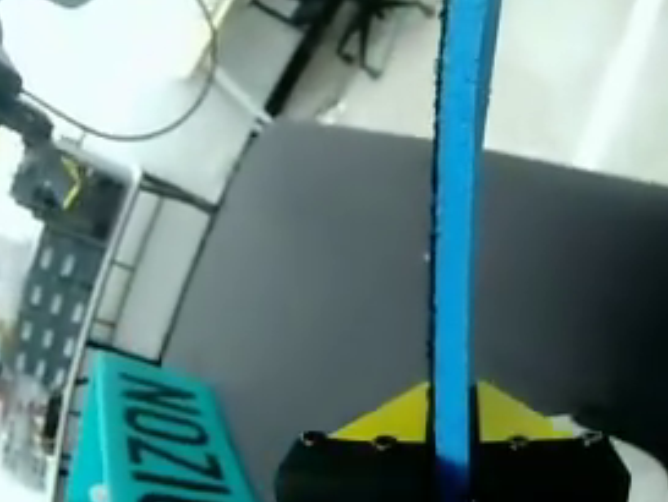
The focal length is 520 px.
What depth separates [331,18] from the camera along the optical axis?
274.8cm

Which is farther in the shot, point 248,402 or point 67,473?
point 67,473

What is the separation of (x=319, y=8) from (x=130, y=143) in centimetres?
133.9

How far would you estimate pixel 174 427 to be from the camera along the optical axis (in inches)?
21.58

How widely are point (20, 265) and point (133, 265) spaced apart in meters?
0.75

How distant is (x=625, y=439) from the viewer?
216 mm

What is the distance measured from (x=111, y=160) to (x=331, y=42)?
4.672 feet

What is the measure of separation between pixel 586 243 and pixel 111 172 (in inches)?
101.38

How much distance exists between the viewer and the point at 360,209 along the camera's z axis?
50.0 cm

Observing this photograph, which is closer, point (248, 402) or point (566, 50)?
point (248, 402)

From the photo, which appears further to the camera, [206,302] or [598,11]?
[598,11]

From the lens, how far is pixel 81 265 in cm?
250.5

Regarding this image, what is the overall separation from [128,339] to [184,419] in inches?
111.57

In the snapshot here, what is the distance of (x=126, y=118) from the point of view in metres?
2.72

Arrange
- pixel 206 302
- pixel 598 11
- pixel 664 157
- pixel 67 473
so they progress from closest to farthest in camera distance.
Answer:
pixel 206 302 < pixel 664 157 < pixel 598 11 < pixel 67 473

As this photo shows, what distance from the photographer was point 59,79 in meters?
2.49

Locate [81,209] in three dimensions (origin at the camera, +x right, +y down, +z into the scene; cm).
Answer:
(-131.2, -17.1, 243.6)

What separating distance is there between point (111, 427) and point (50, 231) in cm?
229.0

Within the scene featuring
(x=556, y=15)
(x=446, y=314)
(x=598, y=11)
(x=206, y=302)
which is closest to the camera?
(x=446, y=314)

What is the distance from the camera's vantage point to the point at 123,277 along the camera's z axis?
3.00 m

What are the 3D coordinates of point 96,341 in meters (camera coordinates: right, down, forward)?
(-1.531, 0.593, 3.021)

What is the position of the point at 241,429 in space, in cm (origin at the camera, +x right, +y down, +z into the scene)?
(-11.4, 20.5, 56.8)

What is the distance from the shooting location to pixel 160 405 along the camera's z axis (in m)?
0.57
